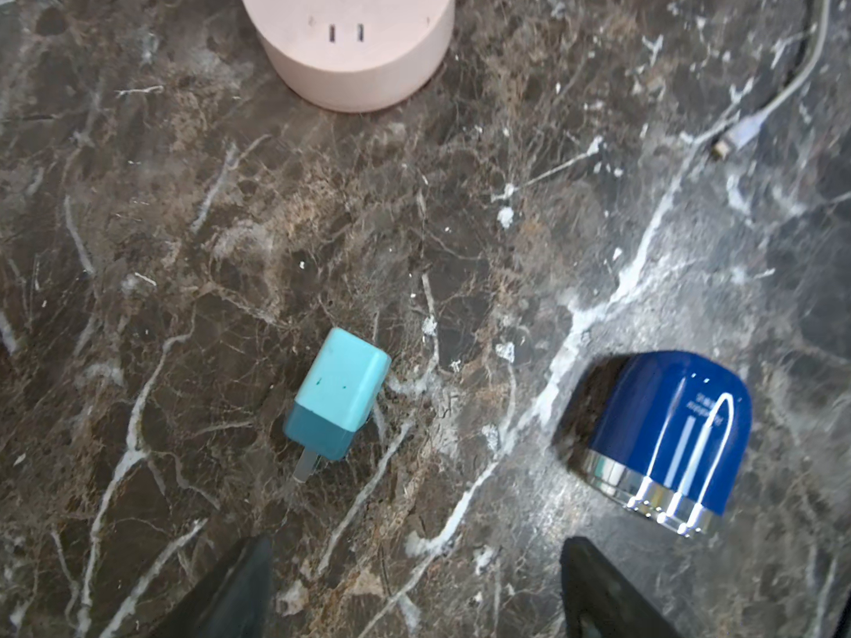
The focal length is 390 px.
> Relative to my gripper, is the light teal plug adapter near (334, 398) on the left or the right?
Left
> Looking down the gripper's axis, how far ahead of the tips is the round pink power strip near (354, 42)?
14.7 cm
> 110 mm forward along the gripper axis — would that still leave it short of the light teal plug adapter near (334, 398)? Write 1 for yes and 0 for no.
0
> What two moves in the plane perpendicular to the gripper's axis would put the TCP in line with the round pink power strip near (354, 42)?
Left 2.6 cm, then up 11.7 cm
